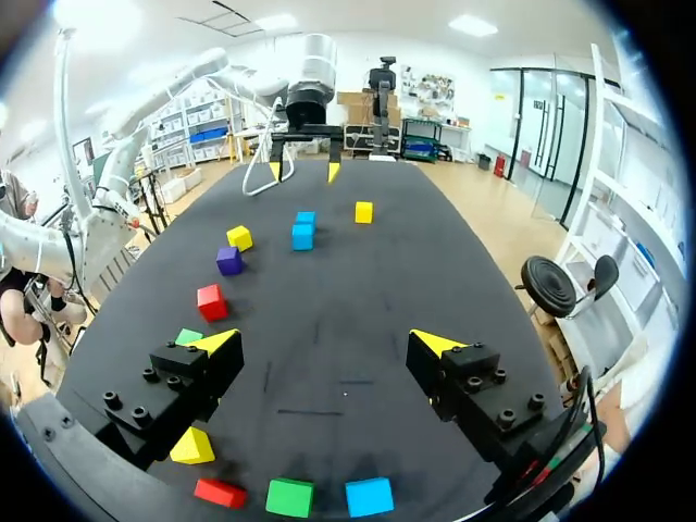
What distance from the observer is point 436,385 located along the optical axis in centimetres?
7.2

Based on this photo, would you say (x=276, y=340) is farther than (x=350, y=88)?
No

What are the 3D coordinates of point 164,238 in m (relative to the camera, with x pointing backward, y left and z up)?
(-0.398, 0.362, 0.030)

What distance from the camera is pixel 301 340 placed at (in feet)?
0.759

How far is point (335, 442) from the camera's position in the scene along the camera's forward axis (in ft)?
0.474

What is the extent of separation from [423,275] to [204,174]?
4.103 meters

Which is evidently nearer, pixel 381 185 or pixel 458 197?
pixel 381 185

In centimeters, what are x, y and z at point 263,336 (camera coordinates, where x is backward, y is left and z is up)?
(-23.4, 7.7, -9.2)

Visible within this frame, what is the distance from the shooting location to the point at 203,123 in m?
3.595

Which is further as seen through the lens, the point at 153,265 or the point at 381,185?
the point at 381,185

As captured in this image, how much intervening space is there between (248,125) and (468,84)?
4540 millimetres

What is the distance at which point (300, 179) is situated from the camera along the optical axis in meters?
0.623

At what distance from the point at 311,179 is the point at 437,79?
4.647 metres

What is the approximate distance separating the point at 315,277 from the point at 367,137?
3.735 m

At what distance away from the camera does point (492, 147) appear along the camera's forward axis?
365.0cm

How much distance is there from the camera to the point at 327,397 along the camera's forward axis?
180 millimetres

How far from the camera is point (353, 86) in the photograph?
3.442 metres

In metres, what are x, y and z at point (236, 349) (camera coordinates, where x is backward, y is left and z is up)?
(-0.094, 0.045, -0.045)

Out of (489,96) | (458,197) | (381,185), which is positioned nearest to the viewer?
(381,185)

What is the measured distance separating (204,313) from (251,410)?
0.127 metres

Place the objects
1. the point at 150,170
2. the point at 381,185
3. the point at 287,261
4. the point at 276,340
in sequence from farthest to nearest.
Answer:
the point at 150,170 → the point at 381,185 → the point at 287,261 → the point at 276,340

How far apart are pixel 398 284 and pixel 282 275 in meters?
0.159

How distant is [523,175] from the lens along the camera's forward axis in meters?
2.932
